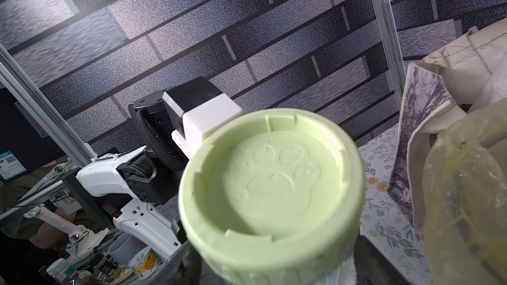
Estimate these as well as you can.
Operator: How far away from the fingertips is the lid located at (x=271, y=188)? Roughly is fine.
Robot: approximately 32 mm
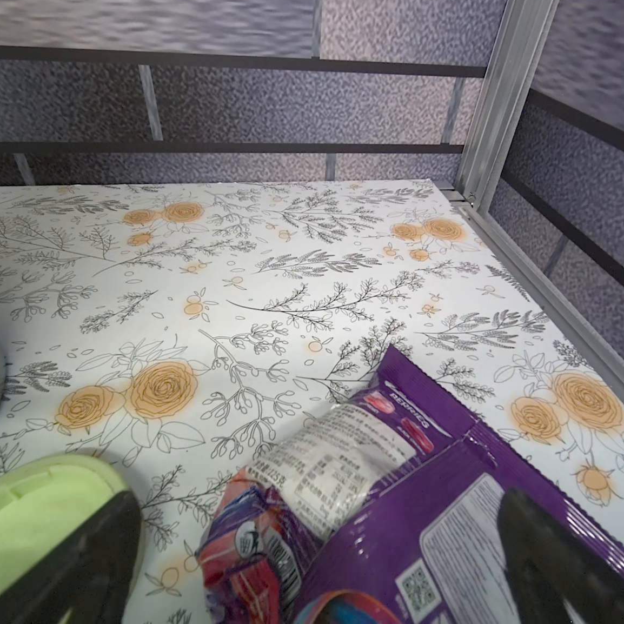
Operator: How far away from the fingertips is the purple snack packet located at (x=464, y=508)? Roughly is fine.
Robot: approximately 77 mm
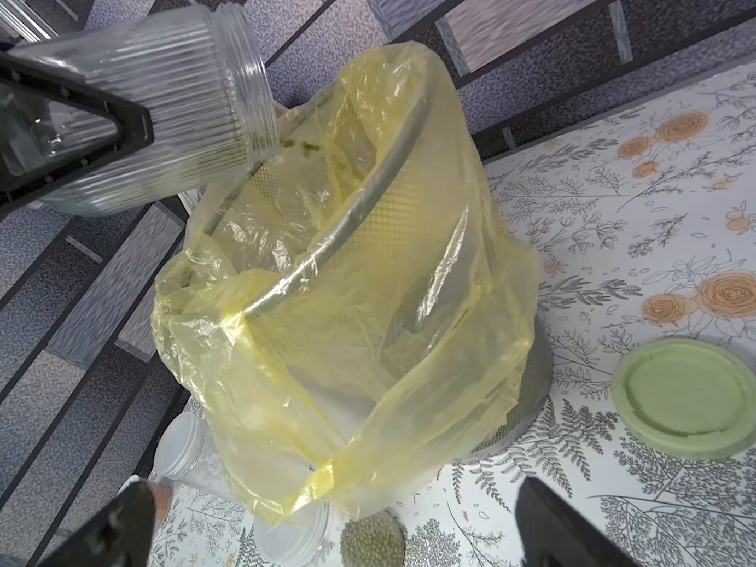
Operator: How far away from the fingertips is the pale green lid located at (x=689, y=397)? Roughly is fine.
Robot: approximately 300 mm
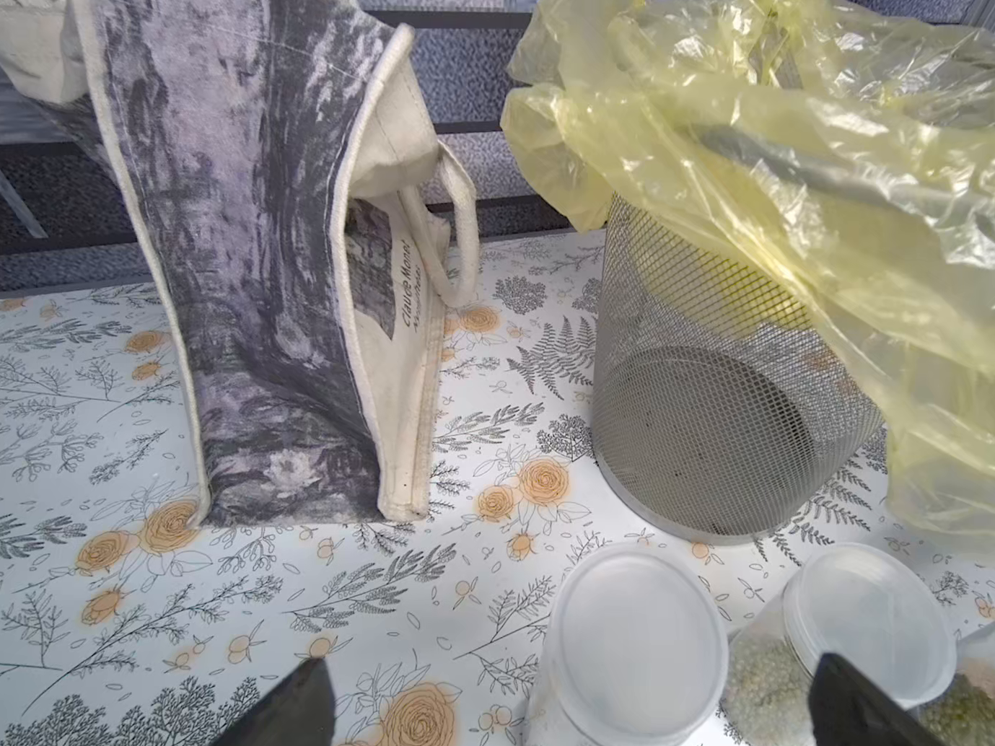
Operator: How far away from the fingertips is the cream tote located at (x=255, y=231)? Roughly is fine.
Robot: approximately 277 mm
